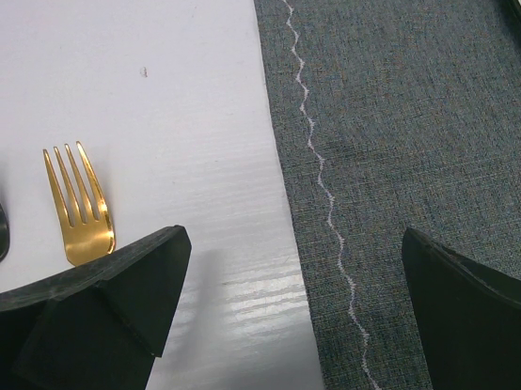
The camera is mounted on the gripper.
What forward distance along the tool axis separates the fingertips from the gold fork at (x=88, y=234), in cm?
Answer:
1.2 cm
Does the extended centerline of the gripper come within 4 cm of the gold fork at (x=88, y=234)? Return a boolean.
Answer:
False
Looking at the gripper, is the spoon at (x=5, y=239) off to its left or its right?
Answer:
Left
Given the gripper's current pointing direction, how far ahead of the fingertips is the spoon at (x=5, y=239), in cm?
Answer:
1.0 cm
